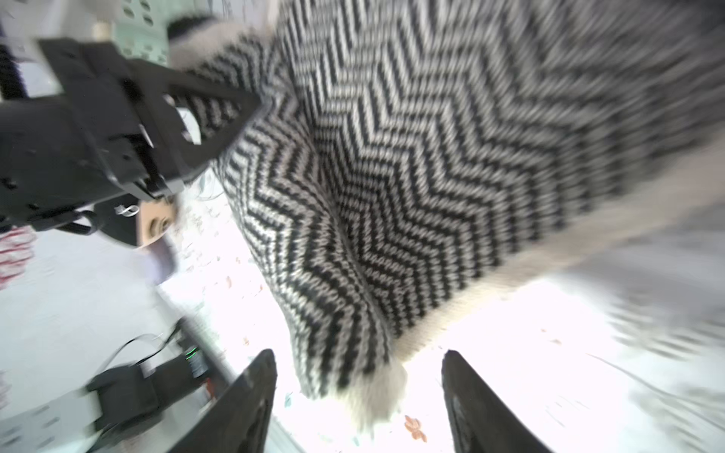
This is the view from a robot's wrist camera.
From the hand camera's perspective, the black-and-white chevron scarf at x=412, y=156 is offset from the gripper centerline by 2.2 inches up.
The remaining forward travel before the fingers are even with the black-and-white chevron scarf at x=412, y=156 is 3.2 inches.
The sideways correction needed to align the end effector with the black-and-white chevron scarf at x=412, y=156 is 1.1 inches right.
